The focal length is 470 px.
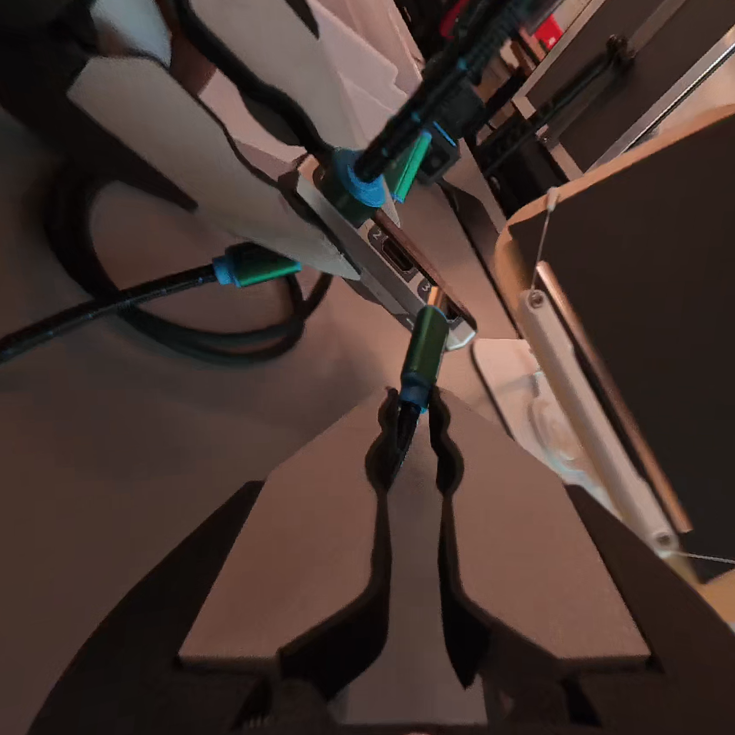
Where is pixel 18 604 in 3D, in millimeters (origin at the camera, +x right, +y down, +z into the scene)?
(-108, 76, 150)

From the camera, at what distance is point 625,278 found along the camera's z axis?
1.114ft

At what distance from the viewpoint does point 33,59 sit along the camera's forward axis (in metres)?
0.15

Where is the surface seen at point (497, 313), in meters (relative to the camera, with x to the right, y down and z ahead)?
(0.151, -0.052, 0.538)

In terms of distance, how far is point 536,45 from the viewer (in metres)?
2.53

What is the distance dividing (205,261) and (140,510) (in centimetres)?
14.7

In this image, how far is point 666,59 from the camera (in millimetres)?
711

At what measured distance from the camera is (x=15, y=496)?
167 millimetres

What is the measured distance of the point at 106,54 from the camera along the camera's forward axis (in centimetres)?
17.5

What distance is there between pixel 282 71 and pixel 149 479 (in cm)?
15.5

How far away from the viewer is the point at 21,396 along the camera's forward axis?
0.613 feet

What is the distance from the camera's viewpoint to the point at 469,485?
0.297 ft

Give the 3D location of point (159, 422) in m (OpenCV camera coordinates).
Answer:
(-0.088, 0.028, 0.214)

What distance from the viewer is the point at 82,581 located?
0.16m
